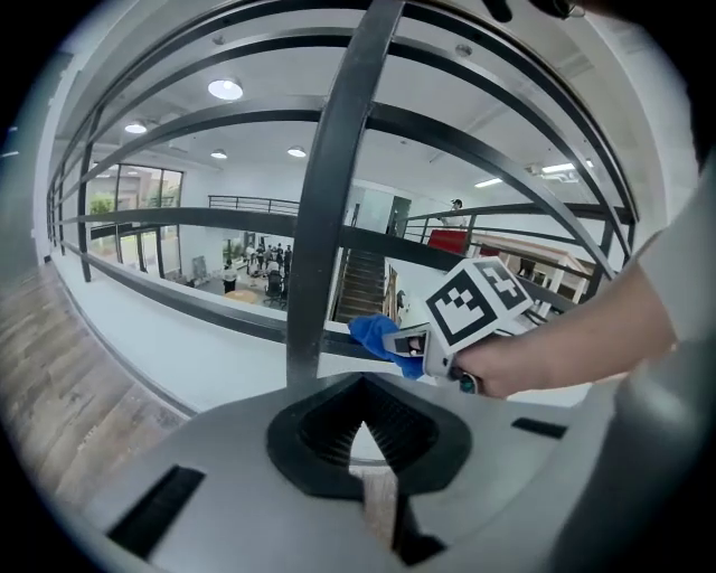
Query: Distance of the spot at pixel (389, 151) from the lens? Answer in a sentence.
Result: The scene depth at the spot at pixel (389, 151) is 4.85 metres.
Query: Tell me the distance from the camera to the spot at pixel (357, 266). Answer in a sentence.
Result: The spot at pixel (357, 266) is at a depth of 5.28 metres.
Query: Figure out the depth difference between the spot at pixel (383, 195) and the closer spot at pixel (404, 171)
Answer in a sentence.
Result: Measured from the camera, the spot at pixel (383, 195) sits behind the spot at pixel (404, 171) by 1.98 metres.
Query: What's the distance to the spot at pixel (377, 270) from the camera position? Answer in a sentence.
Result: From the viewpoint of this photo, the spot at pixel (377, 270) is 5.36 metres away.
